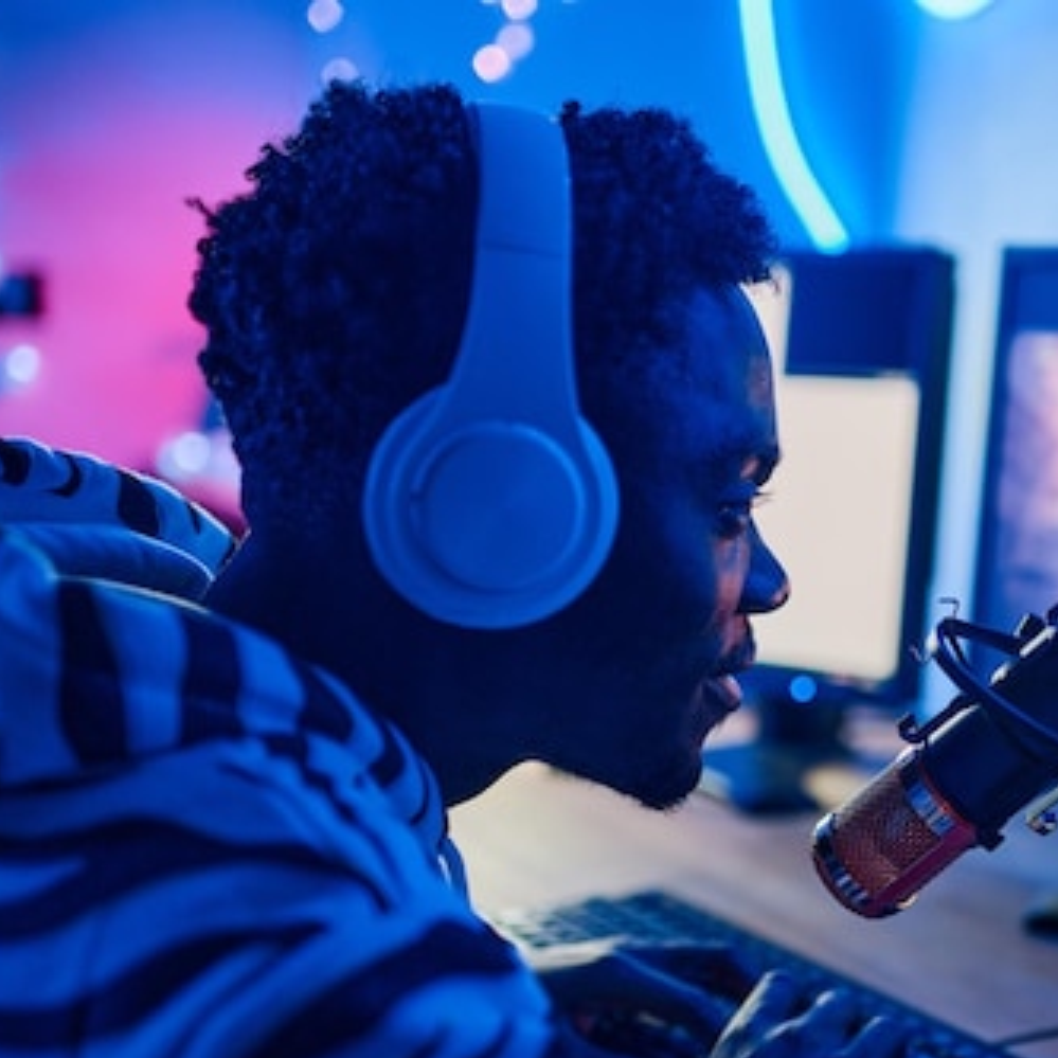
The white headphone — real length?
a: 0.07 meters b: 0.12 meters c: 0.32 meters d: 0.19 meters
d
Please identify which of the second monitor located at column 846, row 509 and the white headphone is nearest the camera.
a: the second monitor b: the white headphone
b
Estimate the true distance between the white headphone located at column 503, row 417 and the second monitor located at column 846, row 509.
a: 1.75 meters b: 2.62 meters c: 1.16 meters d: 0.78 meters
d
